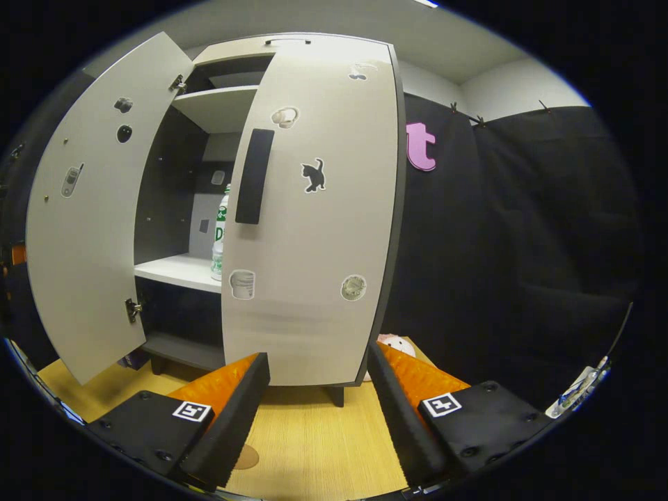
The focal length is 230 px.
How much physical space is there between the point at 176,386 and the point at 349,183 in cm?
66.5

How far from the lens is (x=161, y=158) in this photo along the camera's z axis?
0.371 m

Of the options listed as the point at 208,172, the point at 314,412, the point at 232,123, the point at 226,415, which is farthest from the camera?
the point at 208,172

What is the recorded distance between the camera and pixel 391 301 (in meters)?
0.897

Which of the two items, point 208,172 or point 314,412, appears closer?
point 314,412

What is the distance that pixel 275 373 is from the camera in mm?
371

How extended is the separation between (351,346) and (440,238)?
730 millimetres

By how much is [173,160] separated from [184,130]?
117 mm

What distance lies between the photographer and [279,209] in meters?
0.331

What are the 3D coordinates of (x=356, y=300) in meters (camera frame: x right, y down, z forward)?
(0.040, 0.097, 0.374)

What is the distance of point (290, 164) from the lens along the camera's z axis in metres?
0.324

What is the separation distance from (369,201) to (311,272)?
6.39 inches

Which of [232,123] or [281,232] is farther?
[232,123]

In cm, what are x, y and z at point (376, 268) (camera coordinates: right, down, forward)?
(7.2, 3.5, 37.3)

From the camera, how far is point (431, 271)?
911mm

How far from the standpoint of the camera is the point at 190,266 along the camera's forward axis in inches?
17.34

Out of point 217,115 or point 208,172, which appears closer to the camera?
point 217,115

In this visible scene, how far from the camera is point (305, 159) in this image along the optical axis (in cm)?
32.7

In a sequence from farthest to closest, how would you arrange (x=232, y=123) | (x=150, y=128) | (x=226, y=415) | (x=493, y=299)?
(x=493, y=299) → (x=232, y=123) → (x=150, y=128) → (x=226, y=415)

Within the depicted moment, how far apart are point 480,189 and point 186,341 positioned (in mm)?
1360

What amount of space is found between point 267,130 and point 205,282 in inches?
12.10

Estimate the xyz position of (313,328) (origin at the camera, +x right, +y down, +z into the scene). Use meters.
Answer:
(-0.034, 0.155, 0.368)

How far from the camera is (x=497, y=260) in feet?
2.784
